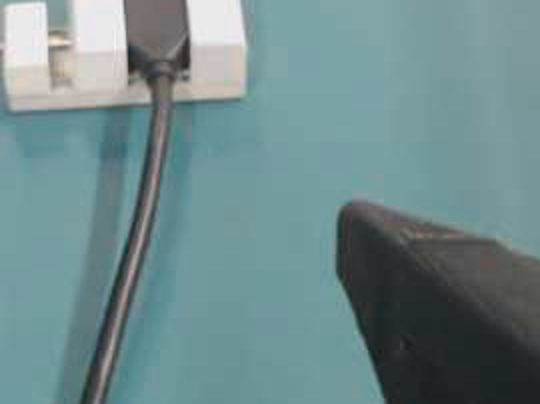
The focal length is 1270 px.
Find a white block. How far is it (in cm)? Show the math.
Position in the image: (99, 33)
Endpoints: (73, 40), (125, 39)
Apparent size = sqrt((125 - 73)^2 + (40 - 39)^2) = 52 px
Actual size ≈ 1.4 cm
Depth = focal length * actual size / apparent size = 1270 * 1.4 / 52 = 34.2 cm
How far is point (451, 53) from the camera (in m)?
0.364
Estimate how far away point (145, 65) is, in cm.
33.4
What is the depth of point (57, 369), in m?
0.301
